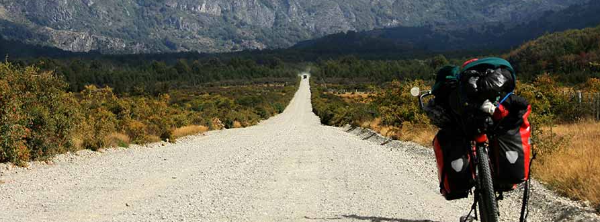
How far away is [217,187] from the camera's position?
10.4 meters

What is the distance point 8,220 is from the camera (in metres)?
7.32

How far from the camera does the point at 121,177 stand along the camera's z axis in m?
11.8

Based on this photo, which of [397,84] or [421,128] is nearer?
[421,128]

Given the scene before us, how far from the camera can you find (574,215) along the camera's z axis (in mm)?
7350

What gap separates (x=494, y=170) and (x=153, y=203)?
4.68 meters

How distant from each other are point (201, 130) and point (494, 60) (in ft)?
100

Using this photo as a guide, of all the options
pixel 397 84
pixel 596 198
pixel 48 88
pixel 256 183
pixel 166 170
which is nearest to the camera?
pixel 596 198

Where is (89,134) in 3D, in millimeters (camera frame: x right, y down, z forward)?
(-6315, 697, 18847)

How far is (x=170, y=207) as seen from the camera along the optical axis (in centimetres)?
836

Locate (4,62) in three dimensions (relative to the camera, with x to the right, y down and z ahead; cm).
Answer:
(-765, -126, 1624)

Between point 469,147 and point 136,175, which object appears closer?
point 469,147

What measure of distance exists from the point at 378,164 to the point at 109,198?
6.85 m

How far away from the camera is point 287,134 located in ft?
98.3

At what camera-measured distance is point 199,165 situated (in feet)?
46.8

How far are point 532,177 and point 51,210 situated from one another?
293 inches

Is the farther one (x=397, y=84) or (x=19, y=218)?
(x=397, y=84)

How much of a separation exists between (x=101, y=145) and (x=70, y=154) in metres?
2.85

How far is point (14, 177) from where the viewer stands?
11.6m

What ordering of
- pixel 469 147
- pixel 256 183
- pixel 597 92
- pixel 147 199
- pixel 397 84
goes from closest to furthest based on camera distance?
pixel 469 147, pixel 147 199, pixel 256 183, pixel 597 92, pixel 397 84

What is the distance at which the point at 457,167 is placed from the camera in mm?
6452

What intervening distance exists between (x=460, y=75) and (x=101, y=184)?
6.86 m

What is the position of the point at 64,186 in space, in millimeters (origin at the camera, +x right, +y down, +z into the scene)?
(-3914, 1255, 10416)
